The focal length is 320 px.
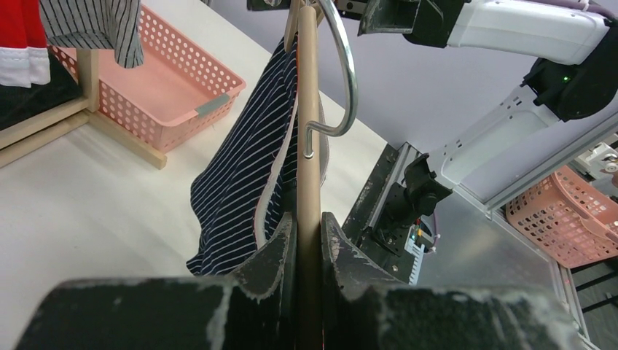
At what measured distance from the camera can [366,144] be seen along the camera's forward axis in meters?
0.81

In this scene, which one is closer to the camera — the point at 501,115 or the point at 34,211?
the point at 34,211

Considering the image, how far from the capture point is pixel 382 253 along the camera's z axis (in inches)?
23.10

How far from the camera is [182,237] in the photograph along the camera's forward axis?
1.436 feet

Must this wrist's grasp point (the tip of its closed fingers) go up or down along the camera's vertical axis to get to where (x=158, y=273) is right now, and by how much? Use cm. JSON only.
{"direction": "down", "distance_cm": 10.5}

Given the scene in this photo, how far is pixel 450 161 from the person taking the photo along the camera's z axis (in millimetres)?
533

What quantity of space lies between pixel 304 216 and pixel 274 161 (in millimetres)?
74

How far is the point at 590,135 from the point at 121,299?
936mm

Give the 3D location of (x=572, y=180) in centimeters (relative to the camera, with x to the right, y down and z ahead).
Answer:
(73.8, 1.3, 88.9)

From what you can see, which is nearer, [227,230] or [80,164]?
[227,230]

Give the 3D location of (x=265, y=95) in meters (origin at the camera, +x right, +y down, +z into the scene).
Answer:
(-0.033, -0.055, 0.218)

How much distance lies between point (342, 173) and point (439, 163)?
0.702ft

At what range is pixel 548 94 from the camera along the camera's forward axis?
42.4 cm

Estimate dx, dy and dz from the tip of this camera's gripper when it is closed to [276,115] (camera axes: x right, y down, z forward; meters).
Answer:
(-0.022, -0.058, 0.054)

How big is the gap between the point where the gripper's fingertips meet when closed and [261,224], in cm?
5.7

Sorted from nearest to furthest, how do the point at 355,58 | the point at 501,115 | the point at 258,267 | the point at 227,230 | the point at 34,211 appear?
1. the point at 258,267
2. the point at 227,230
3. the point at 34,211
4. the point at 501,115
5. the point at 355,58

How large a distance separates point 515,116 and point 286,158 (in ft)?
1.38

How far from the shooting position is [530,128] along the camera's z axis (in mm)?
460

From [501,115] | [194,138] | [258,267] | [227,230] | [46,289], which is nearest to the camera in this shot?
[258,267]

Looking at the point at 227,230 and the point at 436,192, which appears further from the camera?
the point at 436,192

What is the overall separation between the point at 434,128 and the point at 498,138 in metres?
0.38

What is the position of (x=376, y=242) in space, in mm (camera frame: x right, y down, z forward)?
(118, 126, 596)

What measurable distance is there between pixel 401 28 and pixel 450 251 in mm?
573

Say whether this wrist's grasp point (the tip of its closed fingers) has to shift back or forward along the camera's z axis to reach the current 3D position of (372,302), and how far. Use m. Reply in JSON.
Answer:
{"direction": "back", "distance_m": 0.116}

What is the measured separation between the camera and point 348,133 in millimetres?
802

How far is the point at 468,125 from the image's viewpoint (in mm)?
814

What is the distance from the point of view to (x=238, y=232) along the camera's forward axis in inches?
9.51
